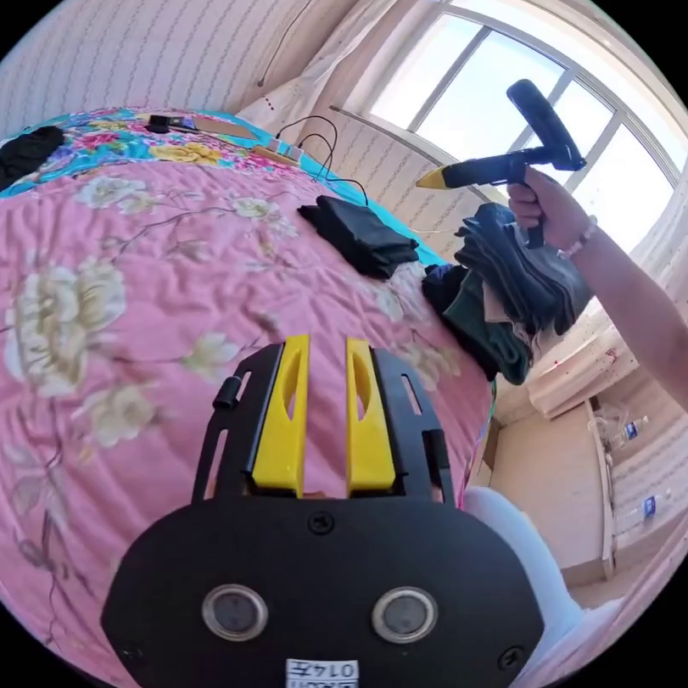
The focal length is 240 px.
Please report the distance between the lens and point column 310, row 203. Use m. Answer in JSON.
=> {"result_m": 0.556}
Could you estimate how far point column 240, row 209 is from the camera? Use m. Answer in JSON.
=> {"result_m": 0.381}
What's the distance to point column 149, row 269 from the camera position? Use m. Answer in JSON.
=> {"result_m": 0.216}
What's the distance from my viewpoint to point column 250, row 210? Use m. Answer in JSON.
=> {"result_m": 0.395}
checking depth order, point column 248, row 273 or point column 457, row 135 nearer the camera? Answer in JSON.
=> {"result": "point column 248, row 273"}
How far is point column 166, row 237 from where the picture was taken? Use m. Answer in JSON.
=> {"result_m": 0.254}
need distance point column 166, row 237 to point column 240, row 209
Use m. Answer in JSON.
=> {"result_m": 0.173}
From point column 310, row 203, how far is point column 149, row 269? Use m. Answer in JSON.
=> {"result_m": 0.463}
